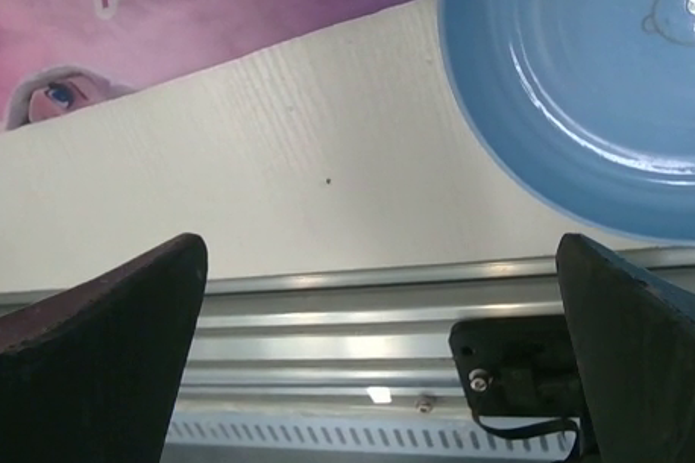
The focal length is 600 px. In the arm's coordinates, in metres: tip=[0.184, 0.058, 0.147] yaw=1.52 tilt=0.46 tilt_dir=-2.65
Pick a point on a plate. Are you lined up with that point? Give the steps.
Plate: at (659, 6)
Where the gripper would land: (451, 88)
Offset right in the image ≈ 0.076 m
Offset up in the image ≈ 0.034 m
Image right, in the arm's axes = (cos(yaw), sin(yaw)) = (cos(1.52), sin(1.52)) = (0.051, 0.999)
Image up, in the arm's axes = (-sin(yaw), cos(yaw)) = (-0.999, 0.051)
Move = offset right × image right + offset up × image up = 0.076 × (0.051, 0.999) + 0.034 × (-0.999, 0.051) = (-0.030, 0.078) m
New position = tip + move = (0.184, 0.058) + (-0.030, 0.078) = (0.154, 0.136) m
Distance to move = √((-0.030)² + 0.078²) = 0.084 m
Lined up (within 0.02 m)? 0.084 ≥ 0.02, so no
